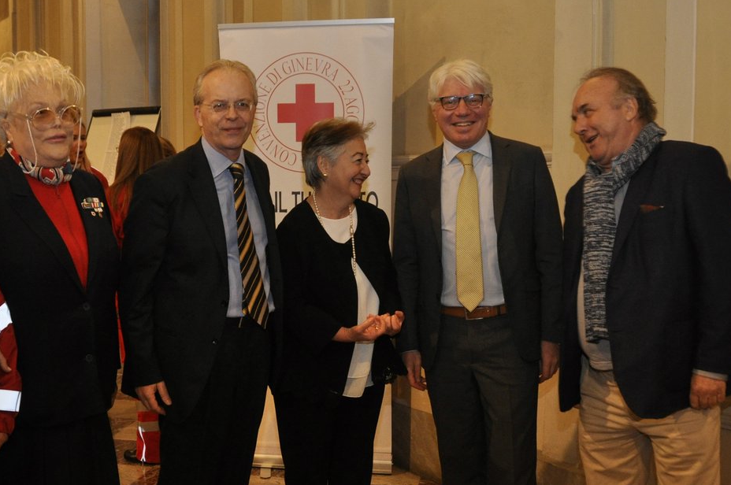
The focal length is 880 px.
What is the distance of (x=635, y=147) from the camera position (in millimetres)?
2469

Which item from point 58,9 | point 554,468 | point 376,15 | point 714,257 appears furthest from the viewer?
point 58,9

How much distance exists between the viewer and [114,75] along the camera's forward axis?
8.17 meters

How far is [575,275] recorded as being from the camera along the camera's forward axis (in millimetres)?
2621

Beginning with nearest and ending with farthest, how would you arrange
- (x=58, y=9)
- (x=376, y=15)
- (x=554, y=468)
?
(x=554, y=468) < (x=376, y=15) < (x=58, y=9)

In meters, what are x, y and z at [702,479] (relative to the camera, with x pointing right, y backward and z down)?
(0.90, -2.41, 0.64)

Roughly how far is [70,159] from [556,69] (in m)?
1.96

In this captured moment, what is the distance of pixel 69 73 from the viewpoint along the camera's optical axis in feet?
7.64

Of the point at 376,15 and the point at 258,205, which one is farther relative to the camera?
the point at 376,15

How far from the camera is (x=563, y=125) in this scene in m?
3.48

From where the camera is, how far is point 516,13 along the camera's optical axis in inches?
149

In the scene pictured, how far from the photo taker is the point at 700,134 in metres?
2.90

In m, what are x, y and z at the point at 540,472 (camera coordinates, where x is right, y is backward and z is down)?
(0.69, -3.51, 0.91)

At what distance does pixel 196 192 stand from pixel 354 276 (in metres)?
0.53

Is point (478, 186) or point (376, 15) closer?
point (478, 186)

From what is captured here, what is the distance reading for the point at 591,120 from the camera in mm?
2495

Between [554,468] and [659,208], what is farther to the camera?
[554,468]

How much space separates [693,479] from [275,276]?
128 cm

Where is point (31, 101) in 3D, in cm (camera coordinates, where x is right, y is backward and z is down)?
(-84, -219, -36)

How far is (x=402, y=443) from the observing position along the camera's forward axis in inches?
172

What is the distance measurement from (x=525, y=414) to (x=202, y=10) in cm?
433

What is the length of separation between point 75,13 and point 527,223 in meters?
6.69

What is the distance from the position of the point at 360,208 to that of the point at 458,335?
486 millimetres
